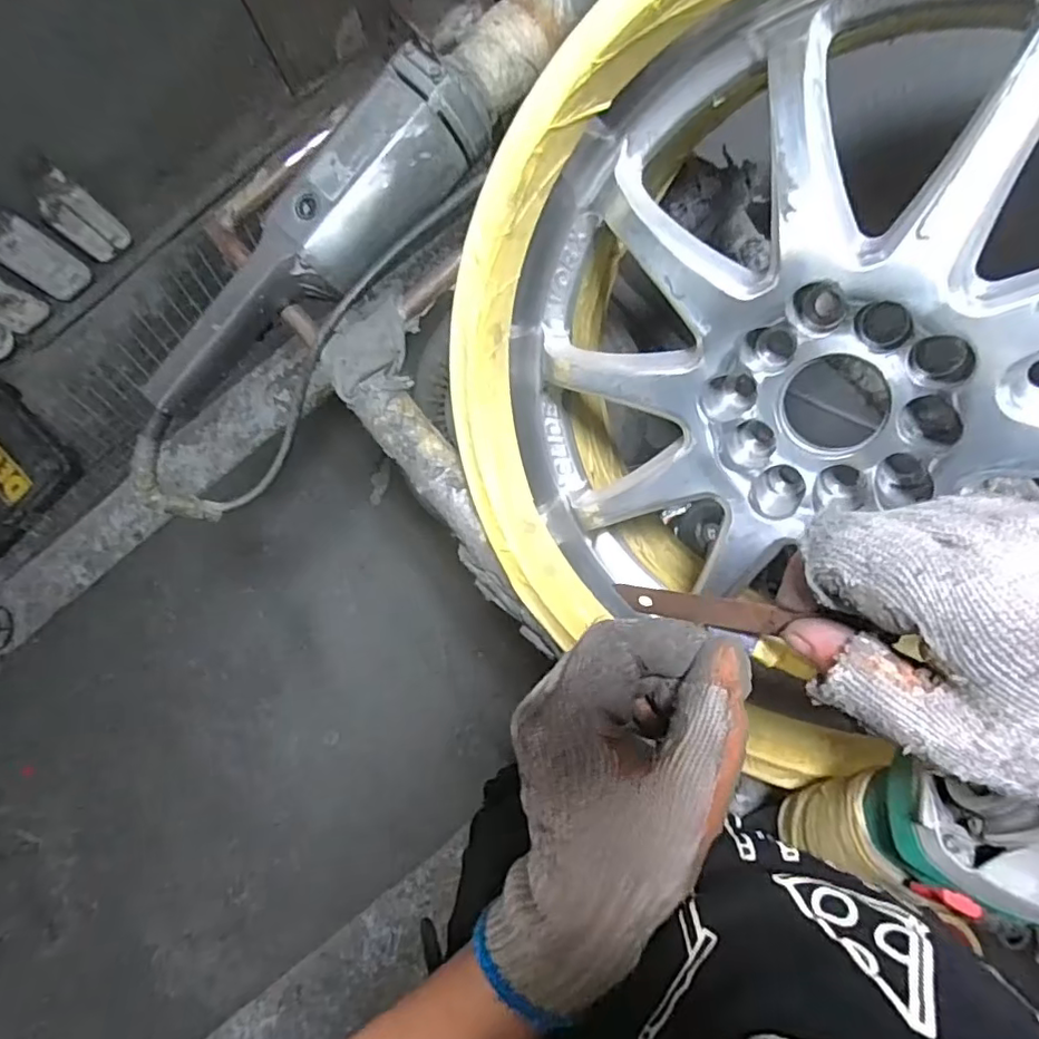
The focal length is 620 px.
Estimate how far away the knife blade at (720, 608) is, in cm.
25.9
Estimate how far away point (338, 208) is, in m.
0.475
